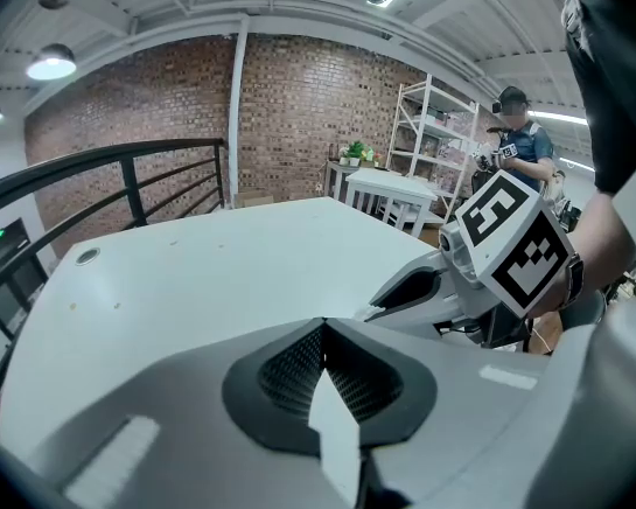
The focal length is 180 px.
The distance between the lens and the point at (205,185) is 2.1 m.
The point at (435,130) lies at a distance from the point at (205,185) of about 3.2 m.
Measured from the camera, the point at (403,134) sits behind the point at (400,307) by 1.9 m.
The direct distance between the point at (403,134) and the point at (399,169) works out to 0.5 m.
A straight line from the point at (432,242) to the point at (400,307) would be 2.5 m long.
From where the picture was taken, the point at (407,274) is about 0.2 m away.
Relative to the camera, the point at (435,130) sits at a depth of 1.7 m.
